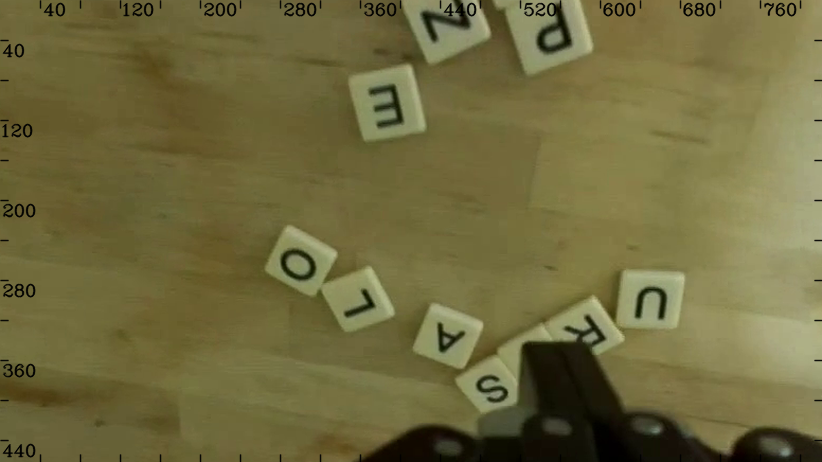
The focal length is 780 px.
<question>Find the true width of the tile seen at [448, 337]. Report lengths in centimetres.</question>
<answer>1.9 cm</answer>
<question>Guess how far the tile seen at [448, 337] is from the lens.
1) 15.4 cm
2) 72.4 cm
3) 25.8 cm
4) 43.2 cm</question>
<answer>3) 25.8 cm</answer>
